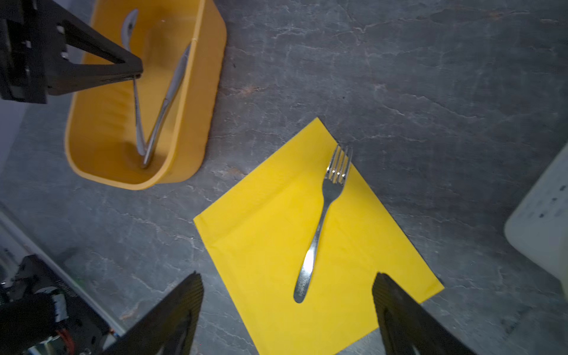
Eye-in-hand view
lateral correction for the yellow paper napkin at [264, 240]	Left
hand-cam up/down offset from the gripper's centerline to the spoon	Up by 4.0 cm
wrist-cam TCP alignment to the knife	Left by 16.0 cm, then up by 5.7 cm
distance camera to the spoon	29.6 cm
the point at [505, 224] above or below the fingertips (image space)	Above
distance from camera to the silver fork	21.8 cm
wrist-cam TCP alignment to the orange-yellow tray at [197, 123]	Left by 10.0 cm, then up by 3.0 cm
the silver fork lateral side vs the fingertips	Right
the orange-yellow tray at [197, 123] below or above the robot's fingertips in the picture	Above
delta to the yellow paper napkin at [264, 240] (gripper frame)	Left by 2.4 cm, then down by 8.6 cm, then forward by 11.3 cm
